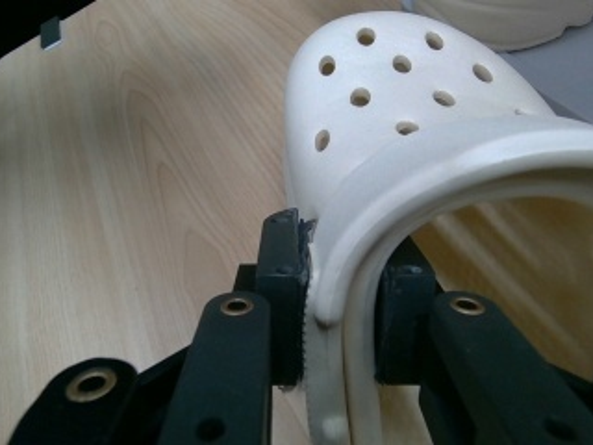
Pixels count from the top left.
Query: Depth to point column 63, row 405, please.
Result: approx. 5.3 cm
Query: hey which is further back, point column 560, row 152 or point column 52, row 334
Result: point column 52, row 334
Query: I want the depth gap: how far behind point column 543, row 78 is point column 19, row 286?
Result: approx. 4.5 cm
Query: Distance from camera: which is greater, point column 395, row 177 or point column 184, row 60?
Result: point column 184, row 60
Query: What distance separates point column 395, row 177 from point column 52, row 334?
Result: approx. 21.1 cm
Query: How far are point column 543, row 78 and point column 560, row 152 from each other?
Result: approx. 15.4 cm
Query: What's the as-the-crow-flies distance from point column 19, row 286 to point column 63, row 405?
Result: approx. 22.4 cm
